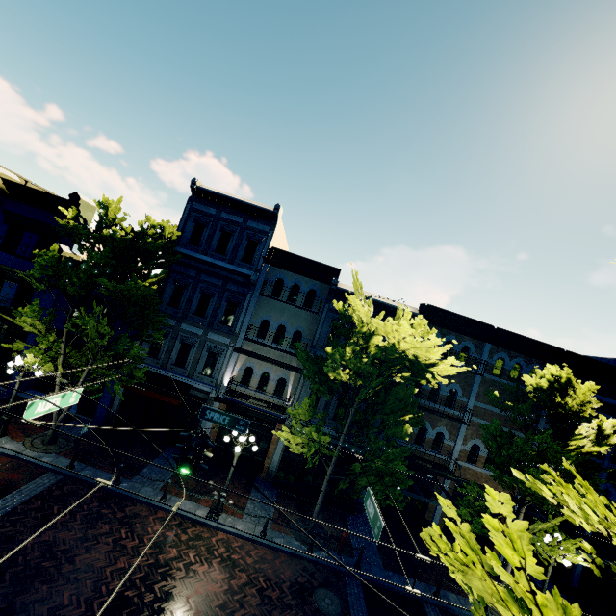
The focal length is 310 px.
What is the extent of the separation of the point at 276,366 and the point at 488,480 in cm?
1323

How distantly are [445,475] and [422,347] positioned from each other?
37.4ft

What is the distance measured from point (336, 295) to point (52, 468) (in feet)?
47.8

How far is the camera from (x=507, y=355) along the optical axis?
17328 millimetres

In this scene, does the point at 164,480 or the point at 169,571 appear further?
the point at 164,480

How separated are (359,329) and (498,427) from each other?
26.9 ft

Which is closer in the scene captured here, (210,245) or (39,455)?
(39,455)

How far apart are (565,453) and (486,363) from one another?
5918 mm

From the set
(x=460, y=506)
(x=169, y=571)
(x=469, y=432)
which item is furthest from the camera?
(x=469, y=432)

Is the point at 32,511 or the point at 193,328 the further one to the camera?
the point at 193,328

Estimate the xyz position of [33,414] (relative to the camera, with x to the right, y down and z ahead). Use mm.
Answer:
(-6500, 2516, 7285)

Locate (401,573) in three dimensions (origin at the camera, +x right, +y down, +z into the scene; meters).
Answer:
(3.97, 11.21, 13.02)

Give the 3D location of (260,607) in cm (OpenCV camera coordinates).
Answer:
(-148, 929, 954)

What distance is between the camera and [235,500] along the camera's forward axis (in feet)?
46.4

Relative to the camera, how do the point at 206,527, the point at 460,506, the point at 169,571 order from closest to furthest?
the point at 169,571
the point at 206,527
the point at 460,506

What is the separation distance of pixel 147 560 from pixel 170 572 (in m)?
0.85

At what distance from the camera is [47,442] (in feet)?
44.5

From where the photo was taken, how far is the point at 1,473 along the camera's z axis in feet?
37.2

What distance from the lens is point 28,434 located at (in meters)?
13.9

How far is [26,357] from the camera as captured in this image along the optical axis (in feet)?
43.5

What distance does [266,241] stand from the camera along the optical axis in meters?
17.6

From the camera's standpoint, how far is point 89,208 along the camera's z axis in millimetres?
17531

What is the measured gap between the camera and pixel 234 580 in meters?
10.2
